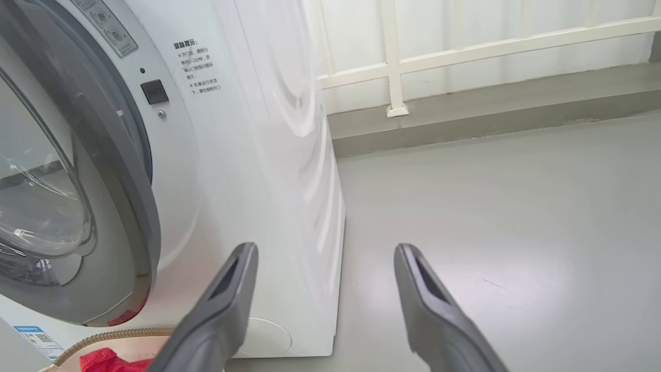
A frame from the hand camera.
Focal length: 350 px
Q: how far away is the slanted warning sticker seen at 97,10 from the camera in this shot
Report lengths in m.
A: 0.339 meters.
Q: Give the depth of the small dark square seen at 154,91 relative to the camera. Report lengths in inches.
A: Approximately 14.7 inches.
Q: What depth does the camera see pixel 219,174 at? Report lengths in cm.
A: Pixel 219,174 sits about 39.4 centimeters away.
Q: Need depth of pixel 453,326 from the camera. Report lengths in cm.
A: It's roughly 7.3 centimeters from the lens.
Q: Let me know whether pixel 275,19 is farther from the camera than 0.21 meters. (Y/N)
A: Y.
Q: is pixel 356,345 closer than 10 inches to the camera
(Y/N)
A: N.
